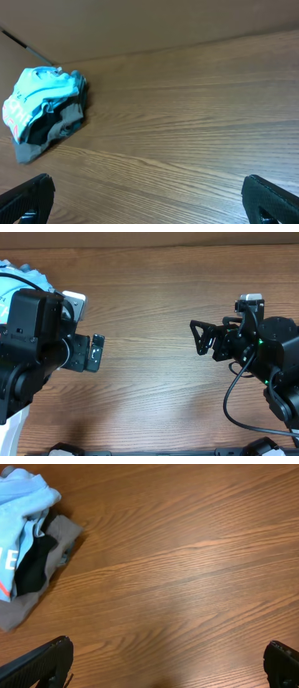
In the photo, the black garment at pixel x=32, y=571 is found to the left of the gripper.
The fingertips would come level with the black garment at pixel x=32, y=571 after a forward move of 27.6 centimeters.
